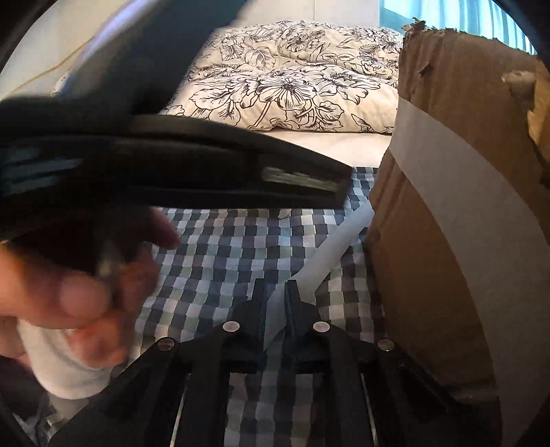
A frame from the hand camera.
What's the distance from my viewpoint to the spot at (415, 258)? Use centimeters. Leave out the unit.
7.2
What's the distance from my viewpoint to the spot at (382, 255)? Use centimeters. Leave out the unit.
11.1
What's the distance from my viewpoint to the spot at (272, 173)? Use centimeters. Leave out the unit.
6.0
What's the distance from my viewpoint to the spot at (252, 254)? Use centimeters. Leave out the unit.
15.9
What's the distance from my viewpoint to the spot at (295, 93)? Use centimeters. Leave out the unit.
26.6
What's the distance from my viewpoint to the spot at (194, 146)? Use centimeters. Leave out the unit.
4.2
